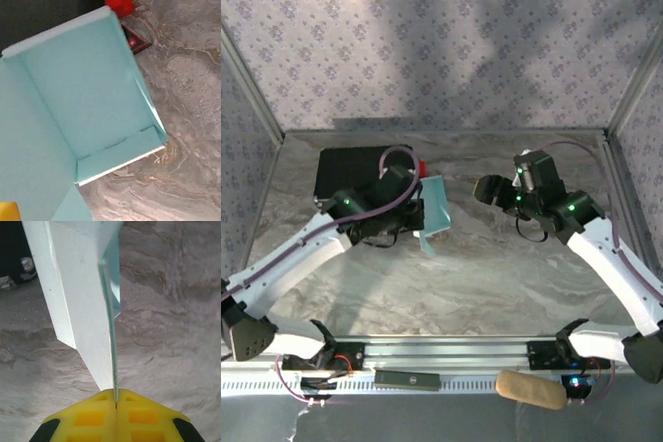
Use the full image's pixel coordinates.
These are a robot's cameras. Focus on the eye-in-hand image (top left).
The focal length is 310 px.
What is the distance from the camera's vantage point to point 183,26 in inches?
15.29

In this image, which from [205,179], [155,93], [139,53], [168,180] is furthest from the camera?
[139,53]

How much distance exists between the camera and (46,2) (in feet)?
1.528

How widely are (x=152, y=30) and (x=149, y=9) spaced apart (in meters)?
0.033

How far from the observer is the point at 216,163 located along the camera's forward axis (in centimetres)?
33.7

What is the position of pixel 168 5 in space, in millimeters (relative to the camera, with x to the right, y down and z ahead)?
(78, -143, 409)

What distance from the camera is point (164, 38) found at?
40.5 centimetres

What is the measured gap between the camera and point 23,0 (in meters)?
0.506

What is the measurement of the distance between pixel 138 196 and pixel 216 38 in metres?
0.218

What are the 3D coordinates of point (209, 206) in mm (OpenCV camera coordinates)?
(110, 106, 336)

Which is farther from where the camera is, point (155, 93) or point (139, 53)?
point (139, 53)

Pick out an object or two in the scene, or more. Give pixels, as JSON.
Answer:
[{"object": "paper box", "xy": [37, 138]}]

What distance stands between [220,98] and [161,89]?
79mm

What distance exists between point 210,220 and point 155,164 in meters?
0.092

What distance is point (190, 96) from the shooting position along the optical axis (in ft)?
1.212

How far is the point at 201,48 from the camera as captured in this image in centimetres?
36.8

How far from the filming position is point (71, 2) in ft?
1.408

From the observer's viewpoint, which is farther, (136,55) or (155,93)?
(136,55)
